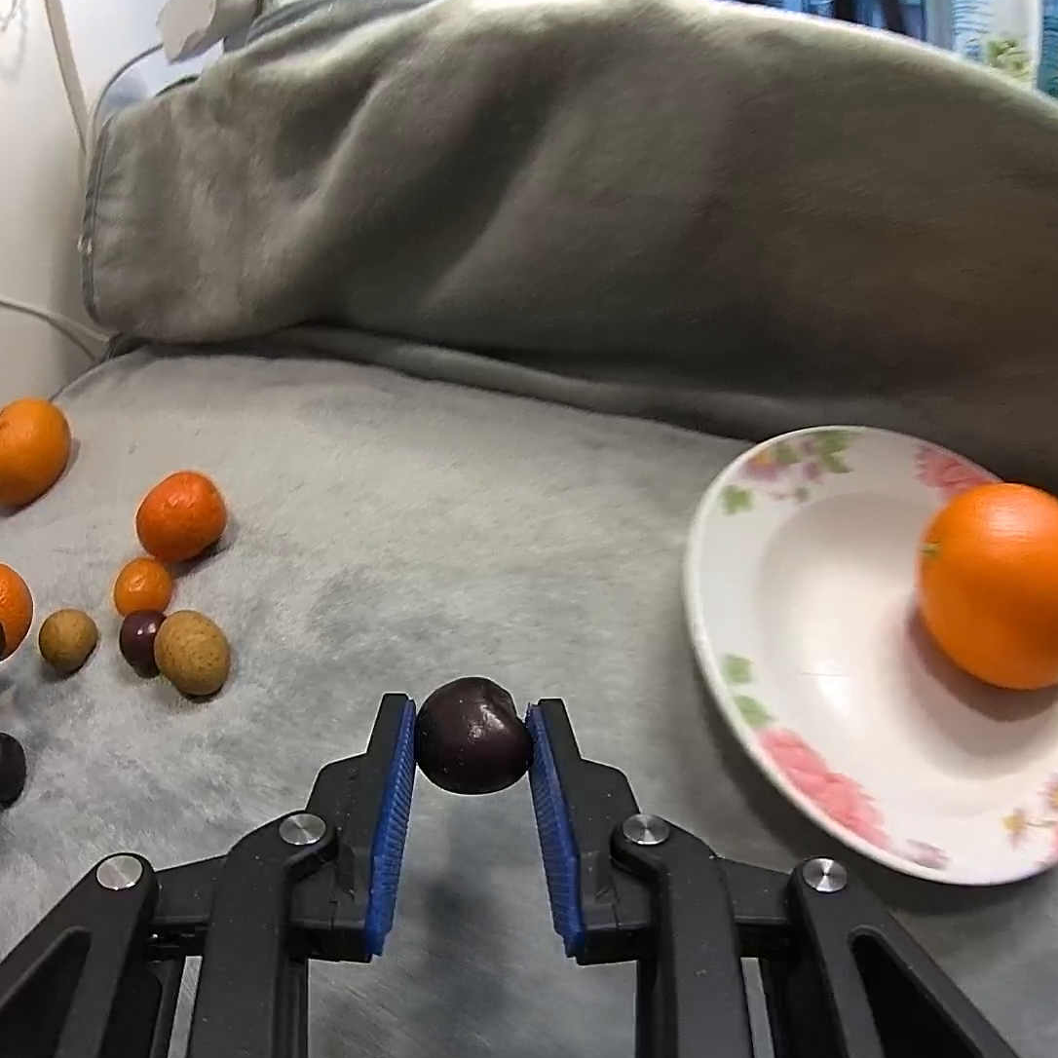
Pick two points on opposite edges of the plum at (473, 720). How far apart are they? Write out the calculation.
Actual span ≈ 2.3 cm
Opposite edges: (473, 677), (473, 793)
Apparent span = 793 - 677 = 116 px
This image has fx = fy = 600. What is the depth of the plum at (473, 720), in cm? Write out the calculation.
Depth = focal length * actual span / apparent span = 600 * 2.3 / 116 = 11.9 cm
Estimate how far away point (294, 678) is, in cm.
19.3
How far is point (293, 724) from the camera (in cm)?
18.1
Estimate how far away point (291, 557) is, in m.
0.232
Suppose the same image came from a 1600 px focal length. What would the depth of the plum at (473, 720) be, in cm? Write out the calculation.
Depth = focal length * actual span / apparent span = 1600 * 2.3 / 116 = 31.7 cm
